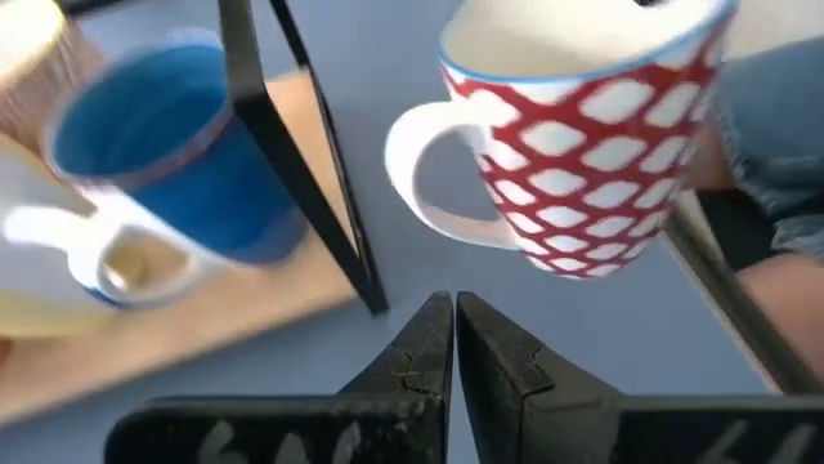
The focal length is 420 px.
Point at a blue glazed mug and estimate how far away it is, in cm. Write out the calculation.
Position in the image: (152, 148)
Opposite edges: (88, 88), (184, 290)
Span in pixels = √((184 − 88)² + (290 − 88)²) = 224 px
Physical span ≈ 9.8 cm
Depth = focal length × physical span ÷ span in pixels = 420 × 9.8 ÷ 224 = 18.4 cm
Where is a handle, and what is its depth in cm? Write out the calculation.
Position in the image: (46, 226)
Opposite edges: (86, 286), (117, 220)
Span in pixels = √((117 − 86)² + (286 − 220)²) = 73 px
Physical span ≈ 2.9 cm
Depth = focal length × physical span ÷ span in pixels = 420 × 2.9 ÷ 73 = 16.7 cm
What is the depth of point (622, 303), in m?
0.23
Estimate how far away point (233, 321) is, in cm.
22.0
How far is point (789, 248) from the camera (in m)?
0.44
